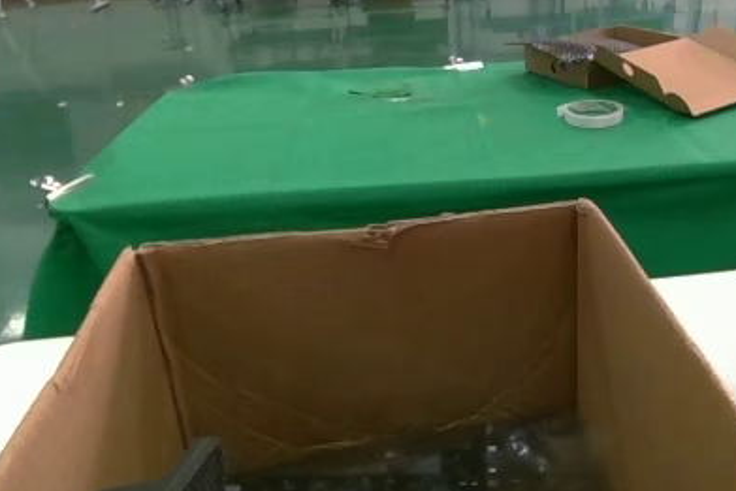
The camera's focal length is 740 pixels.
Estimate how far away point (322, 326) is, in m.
0.403
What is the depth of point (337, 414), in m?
0.424
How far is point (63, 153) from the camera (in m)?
3.440
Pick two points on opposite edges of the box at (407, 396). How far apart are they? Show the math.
True size ≈ 25.2 cm
Edges: (41, 394), (730, 398)
Size in pixels = √((730 − 41)² + (398 − 394)²) = 689 px
